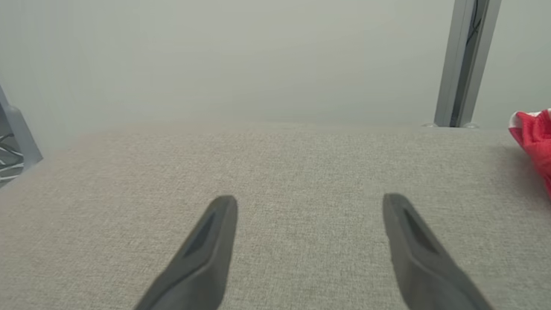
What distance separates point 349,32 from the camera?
62.4 centimetres

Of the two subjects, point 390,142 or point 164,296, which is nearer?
point 164,296

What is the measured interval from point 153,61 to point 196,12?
0.447 feet

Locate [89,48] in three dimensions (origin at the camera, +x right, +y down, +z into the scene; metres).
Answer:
(-0.357, -0.204, 0.752)

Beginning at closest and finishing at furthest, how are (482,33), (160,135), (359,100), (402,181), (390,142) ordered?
(402,181), (390,142), (160,135), (482,33), (359,100)

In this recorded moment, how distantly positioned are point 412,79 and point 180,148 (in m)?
0.44

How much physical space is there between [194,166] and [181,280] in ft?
0.93

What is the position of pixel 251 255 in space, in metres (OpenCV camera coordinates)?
(-0.016, 0.066, 0.237)

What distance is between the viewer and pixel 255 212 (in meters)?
0.28

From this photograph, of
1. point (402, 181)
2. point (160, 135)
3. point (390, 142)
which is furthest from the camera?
point (160, 135)

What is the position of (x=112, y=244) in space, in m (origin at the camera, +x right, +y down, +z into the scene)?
(-0.115, 0.063, 0.266)

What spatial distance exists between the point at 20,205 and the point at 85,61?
517mm

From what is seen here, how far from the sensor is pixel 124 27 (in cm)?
71.5

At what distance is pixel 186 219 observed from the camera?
0.910 feet

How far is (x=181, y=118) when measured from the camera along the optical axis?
78.7 centimetres

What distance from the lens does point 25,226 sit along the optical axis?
0.30 metres

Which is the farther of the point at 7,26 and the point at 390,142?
the point at 7,26

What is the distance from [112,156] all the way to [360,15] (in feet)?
1.45

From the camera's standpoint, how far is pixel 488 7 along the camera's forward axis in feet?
1.84

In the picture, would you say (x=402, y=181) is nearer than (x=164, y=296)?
No

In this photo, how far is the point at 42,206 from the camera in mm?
325

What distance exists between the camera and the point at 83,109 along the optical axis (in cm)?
83.2

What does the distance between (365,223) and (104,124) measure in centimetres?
74.2
